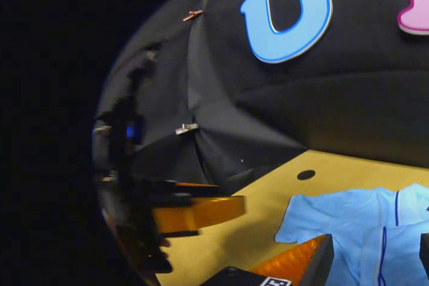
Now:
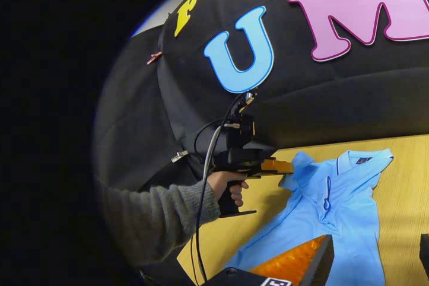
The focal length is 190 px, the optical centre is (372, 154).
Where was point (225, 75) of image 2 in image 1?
[257, 36]
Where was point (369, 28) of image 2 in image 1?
out of view
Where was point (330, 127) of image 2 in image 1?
[399, 141]
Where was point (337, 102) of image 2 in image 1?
[427, 105]
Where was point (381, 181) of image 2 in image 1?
out of view
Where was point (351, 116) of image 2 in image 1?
out of view
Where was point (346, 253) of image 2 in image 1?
out of view
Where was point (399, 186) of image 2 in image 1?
out of view
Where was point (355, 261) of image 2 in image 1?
out of view
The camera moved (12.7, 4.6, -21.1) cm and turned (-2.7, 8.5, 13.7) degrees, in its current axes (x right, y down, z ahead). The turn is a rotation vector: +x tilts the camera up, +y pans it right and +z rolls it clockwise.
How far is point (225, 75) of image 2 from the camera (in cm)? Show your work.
Match in image 1: (257, 36)
Lens distortion: too large to triangulate
Depth by eye ≈ 43.2 cm
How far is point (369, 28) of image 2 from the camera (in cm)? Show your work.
Match in image 1: out of view, so can't triangulate
Depth by eye ≈ 35.5 cm
